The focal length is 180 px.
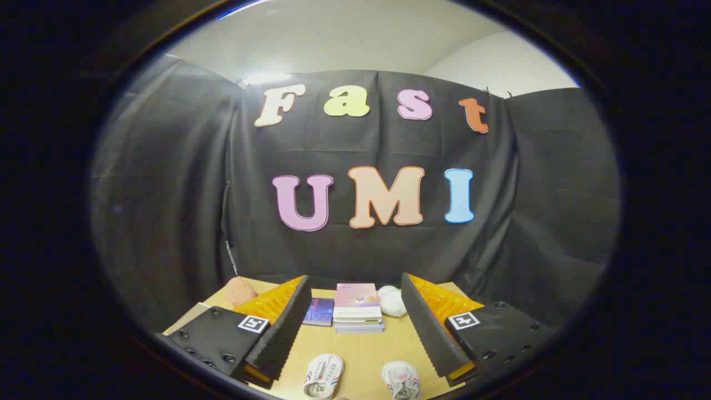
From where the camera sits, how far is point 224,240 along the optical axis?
831 mm

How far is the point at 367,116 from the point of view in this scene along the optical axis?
83.4 centimetres

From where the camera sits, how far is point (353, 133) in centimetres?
84.0

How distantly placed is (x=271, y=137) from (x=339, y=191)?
20.24 inches

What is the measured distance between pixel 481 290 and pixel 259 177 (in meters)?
1.527

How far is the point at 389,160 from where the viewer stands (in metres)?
0.851

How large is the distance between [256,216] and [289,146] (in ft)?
1.490

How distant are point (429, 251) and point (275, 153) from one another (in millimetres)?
999

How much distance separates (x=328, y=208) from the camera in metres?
0.870

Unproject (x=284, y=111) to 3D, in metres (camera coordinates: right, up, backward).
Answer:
(-0.416, 0.609, -0.821)

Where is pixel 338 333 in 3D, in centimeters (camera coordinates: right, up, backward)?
(-7.4, -50.1, -47.9)

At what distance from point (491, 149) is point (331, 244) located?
110.9 centimetres

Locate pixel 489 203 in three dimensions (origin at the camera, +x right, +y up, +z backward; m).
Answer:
(0.713, 0.021, -0.822)

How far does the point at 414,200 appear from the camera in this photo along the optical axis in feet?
2.845

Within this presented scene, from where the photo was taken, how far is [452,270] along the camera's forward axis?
853mm

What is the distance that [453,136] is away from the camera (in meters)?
0.838

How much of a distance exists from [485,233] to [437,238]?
0.304m

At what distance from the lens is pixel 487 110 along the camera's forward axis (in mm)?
806
